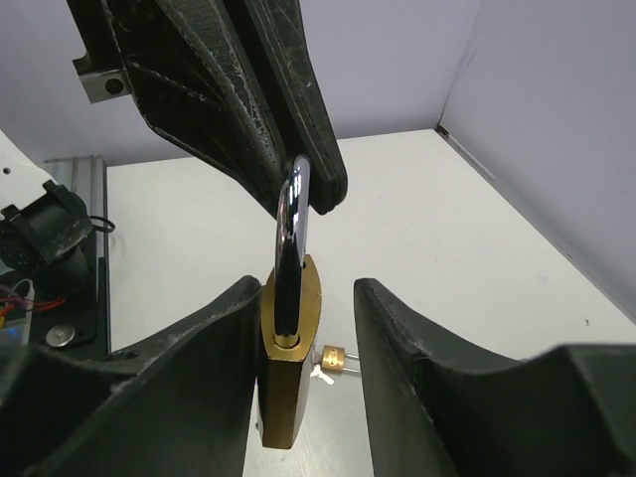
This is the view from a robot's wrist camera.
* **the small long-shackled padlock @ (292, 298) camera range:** 9.7 cm
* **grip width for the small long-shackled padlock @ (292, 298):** 1.6 cm
